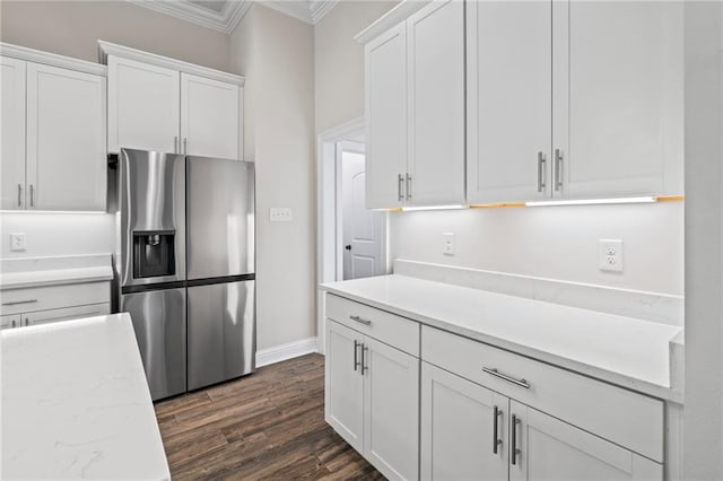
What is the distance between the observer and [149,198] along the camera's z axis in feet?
8.17

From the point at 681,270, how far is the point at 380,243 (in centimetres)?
286

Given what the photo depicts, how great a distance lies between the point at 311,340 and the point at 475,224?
6.99 feet

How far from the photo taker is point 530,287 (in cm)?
172

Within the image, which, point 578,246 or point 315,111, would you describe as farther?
point 315,111

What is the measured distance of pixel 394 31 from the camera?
202 cm

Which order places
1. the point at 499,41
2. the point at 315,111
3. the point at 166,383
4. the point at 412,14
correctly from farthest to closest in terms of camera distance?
the point at 315,111 → the point at 166,383 → the point at 412,14 → the point at 499,41

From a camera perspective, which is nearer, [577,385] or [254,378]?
[577,385]

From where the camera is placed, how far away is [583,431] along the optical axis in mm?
979

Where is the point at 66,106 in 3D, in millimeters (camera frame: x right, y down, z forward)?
(-2051, -930, 2545)

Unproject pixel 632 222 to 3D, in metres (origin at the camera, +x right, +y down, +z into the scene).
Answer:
(1.04, -0.07, 1.40)

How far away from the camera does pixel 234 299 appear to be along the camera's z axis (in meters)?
2.89

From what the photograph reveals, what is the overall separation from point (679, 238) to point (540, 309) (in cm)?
53

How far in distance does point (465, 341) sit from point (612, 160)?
2.54 feet

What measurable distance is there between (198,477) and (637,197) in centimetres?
220

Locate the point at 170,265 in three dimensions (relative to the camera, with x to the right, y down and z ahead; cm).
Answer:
(-137, 18, 262)

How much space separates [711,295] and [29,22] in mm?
4158

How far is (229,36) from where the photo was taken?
3654 mm

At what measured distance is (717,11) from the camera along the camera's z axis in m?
0.62

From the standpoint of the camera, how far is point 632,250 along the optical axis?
141 cm

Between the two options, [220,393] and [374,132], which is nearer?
[374,132]

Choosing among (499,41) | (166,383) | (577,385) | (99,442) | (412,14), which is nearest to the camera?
(99,442)

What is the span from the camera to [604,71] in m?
1.21
